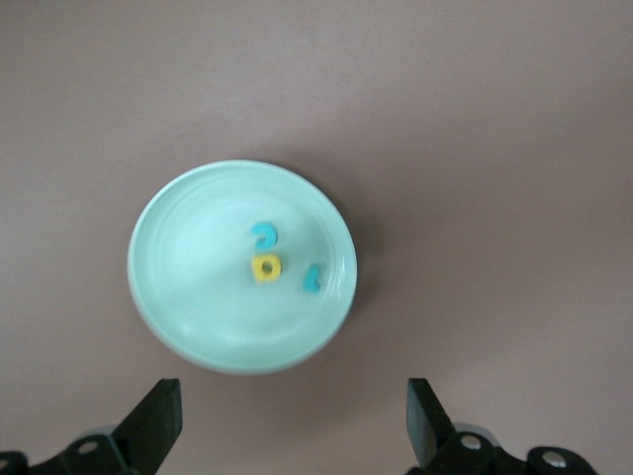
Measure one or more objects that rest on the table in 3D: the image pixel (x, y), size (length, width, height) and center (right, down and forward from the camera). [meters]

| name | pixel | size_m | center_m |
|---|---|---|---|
| light turquoise plate | [235, 266] | [0.193, 0.192, 0.023] | [-0.064, 0.030, 0.348] |

